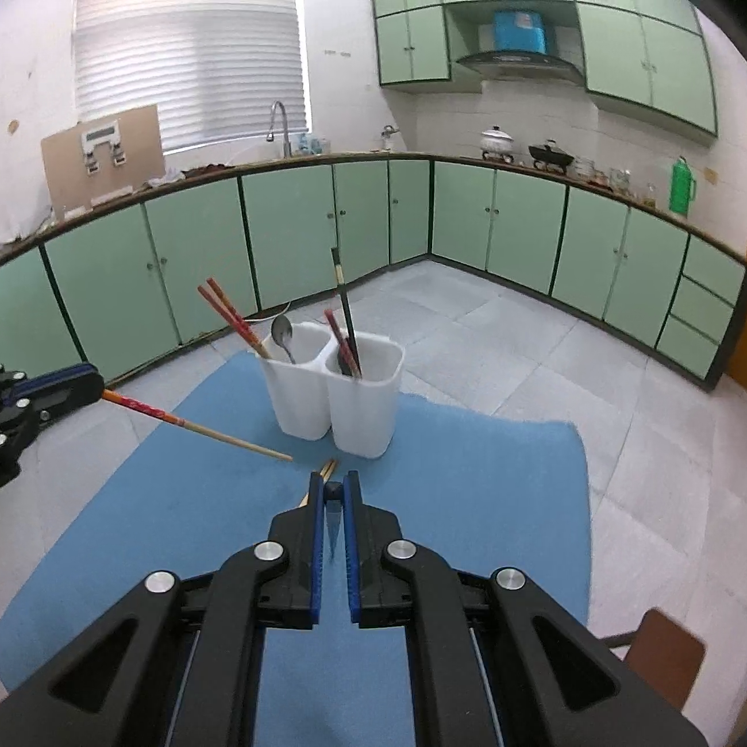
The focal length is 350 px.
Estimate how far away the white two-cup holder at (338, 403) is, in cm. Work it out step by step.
Actual size ≈ 14.2 cm
Opposite edges: (265, 376), (397, 401)
Size in pixels = sqrt((397 - 265)^2 + (401 - 376)^2) = 134 px
Distance from the camera = focal length * actual size / size in pixels = 350 * 14.2 / 134 = 37.1 cm
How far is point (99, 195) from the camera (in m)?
1.10
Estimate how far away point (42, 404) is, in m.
0.13
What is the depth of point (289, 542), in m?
0.08
